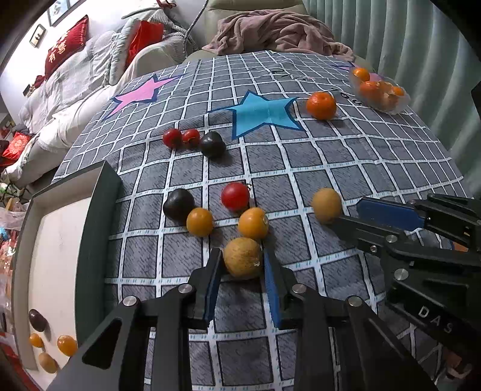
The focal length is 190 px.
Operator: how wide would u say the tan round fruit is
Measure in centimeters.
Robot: Around 2.3 cm, I'd say.
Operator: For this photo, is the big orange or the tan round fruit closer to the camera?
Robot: Should be the tan round fruit.
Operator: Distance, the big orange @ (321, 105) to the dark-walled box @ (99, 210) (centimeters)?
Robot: That's roughly 26.6 cm.
